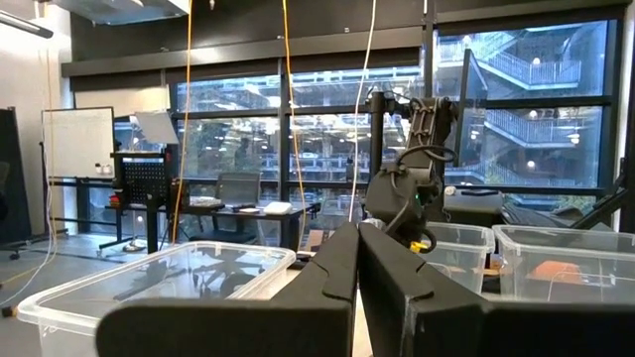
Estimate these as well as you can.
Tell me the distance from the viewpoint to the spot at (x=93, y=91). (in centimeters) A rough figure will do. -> 396 cm
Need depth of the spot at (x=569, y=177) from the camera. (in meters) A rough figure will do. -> 2.94 m
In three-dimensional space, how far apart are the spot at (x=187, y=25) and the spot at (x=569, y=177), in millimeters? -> 4195 mm
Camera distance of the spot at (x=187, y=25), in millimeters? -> 3553 mm
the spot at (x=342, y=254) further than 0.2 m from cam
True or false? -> false
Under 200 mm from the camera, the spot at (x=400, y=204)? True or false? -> false
